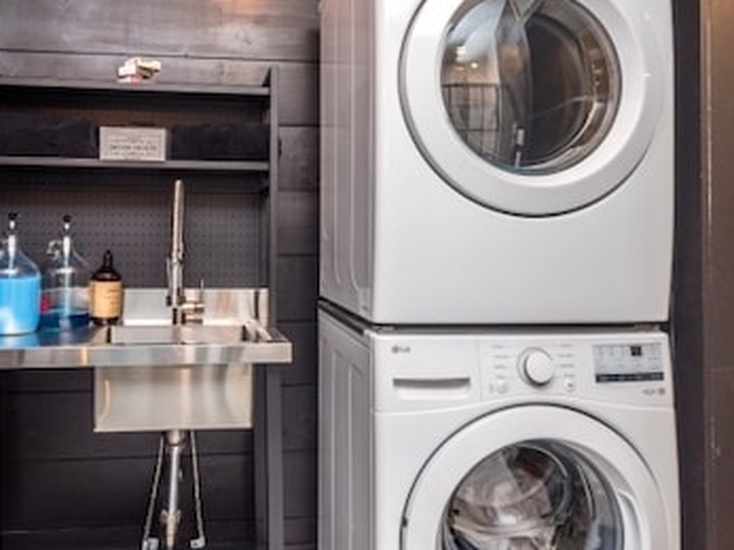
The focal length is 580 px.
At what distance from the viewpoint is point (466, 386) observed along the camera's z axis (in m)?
1.18

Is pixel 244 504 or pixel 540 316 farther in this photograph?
pixel 244 504

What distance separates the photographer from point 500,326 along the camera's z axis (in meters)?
1.25

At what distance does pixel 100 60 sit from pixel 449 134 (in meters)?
1.15

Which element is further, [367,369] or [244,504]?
[244,504]

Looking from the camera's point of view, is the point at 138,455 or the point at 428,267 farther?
the point at 138,455

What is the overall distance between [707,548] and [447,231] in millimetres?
771

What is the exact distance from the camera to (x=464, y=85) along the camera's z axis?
1.24 meters

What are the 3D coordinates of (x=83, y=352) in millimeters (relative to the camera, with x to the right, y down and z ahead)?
(-590, 162, 1147)

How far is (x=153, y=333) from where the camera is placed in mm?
1500

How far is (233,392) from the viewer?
4.78 ft

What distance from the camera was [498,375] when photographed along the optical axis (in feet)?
3.93

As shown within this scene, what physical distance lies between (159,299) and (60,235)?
353 mm

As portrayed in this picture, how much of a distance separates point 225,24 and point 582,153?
112 centimetres

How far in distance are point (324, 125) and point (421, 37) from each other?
0.54m

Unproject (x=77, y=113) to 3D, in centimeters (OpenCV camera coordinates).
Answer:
(-87, -49, 160)

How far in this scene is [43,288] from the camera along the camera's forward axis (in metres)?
1.49

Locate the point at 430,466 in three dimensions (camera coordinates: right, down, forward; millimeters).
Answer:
(105, 349, 1155)

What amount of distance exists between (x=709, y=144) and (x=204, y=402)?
1215 millimetres

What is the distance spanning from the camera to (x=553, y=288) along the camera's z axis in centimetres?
124

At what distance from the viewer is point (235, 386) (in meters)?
1.45

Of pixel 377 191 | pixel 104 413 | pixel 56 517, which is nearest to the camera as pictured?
pixel 377 191

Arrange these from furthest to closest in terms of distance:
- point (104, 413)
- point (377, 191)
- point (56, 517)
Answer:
point (56, 517)
point (104, 413)
point (377, 191)
